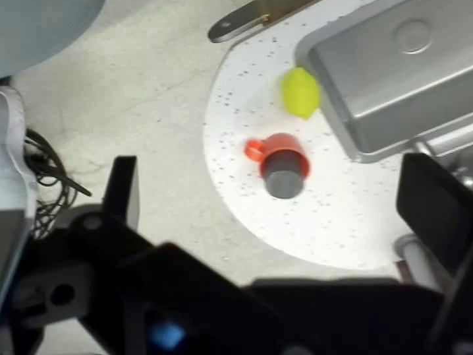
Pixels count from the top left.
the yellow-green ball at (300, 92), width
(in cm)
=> 4.9
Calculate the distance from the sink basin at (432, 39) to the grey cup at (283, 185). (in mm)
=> 249
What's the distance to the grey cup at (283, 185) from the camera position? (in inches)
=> 20.6
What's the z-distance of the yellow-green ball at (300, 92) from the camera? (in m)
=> 0.504
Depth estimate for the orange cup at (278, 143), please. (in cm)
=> 56.6
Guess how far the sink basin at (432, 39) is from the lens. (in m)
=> 0.565
